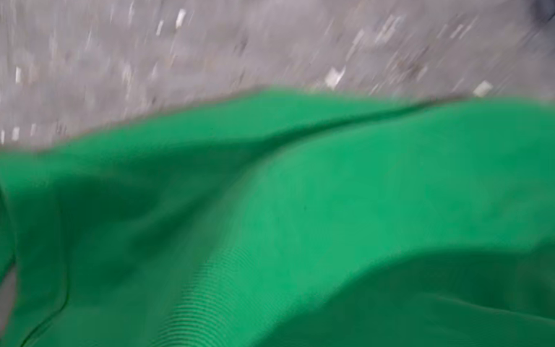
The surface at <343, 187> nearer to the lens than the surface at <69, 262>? No
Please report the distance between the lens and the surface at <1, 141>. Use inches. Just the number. 9.6
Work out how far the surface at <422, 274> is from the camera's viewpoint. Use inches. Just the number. 12.6
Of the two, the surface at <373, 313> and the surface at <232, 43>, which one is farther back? surface at <232, 43>
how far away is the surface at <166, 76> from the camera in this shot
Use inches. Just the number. 12.1
